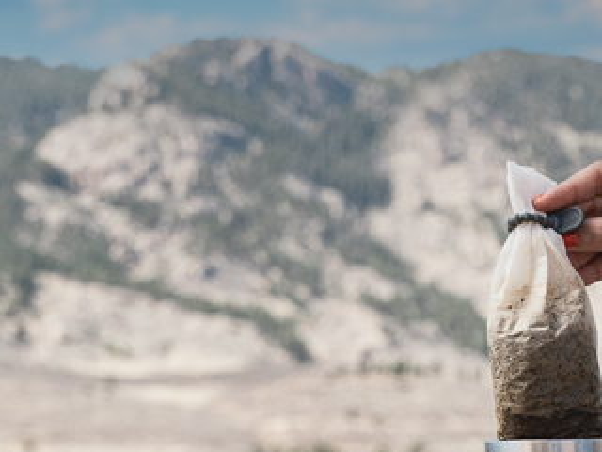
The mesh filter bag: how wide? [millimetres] Best guess: 59mm.
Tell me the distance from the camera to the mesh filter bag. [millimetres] It's roughly 1012mm from the lens.
